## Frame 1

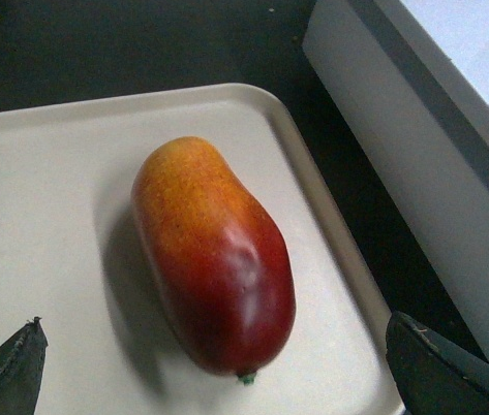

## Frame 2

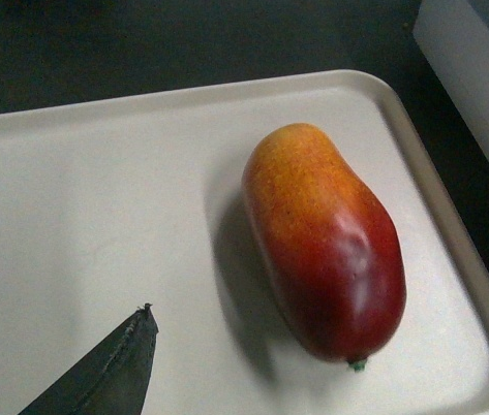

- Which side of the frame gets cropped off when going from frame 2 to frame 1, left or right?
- left
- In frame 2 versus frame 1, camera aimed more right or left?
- left
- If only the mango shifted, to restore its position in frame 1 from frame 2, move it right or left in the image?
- left
